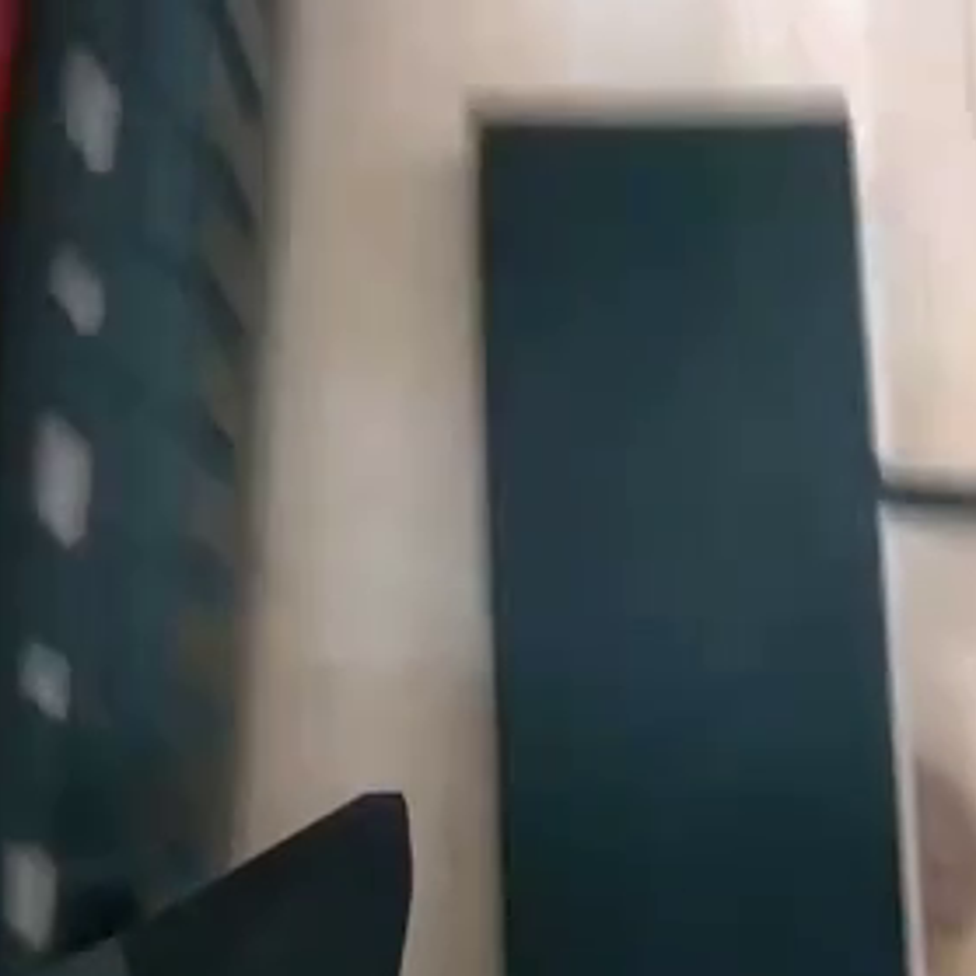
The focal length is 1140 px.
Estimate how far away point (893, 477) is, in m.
0.16
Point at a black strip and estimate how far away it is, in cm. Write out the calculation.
Position in the image: (690, 666)
Opposite edges: (499, 702), (886, 683)
Apparent size = sqrt((886 - 499)^2 + (702 - 683)^2) = 387 px
True size ≈ 4.8 cm
Depth = focal length * true size / apparent size = 1140 * 4.8 / 387 = 14.1 cm
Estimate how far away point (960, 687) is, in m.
0.15
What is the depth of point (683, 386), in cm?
14.5
